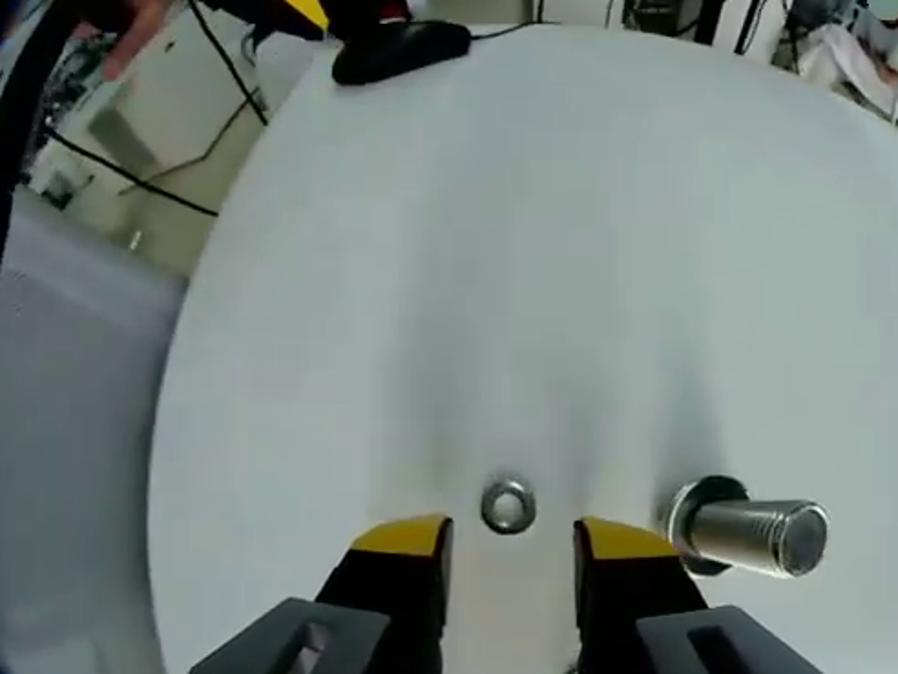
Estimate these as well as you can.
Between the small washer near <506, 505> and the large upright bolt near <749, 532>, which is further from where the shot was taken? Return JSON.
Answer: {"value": "small washer"}
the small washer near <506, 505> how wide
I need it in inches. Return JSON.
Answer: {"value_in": 0.8}
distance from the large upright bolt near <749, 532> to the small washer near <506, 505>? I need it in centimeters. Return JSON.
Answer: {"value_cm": 8.1}
